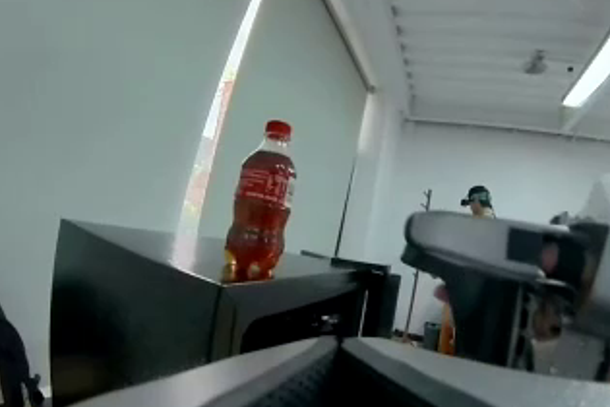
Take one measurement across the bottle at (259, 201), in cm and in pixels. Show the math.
Real span ≈ 5.7 cm
Edge pixels: (235, 197), (291, 207)
Span in pixels = √((291 - 235)² + (207 - 197)²) = 57 px
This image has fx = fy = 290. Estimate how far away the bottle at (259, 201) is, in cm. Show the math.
Distance from the camera = focal length × real span / span in pixels = 290 × 5.7 / 57 = 29.0 cm
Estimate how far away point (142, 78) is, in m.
0.76
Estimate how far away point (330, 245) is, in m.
2.46
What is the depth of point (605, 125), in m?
2.96
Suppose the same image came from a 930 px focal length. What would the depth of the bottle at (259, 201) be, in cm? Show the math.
Distance from the camera = focal length × real span / span in pixels = 930 × 5.7 / 57 = 93.0 cm
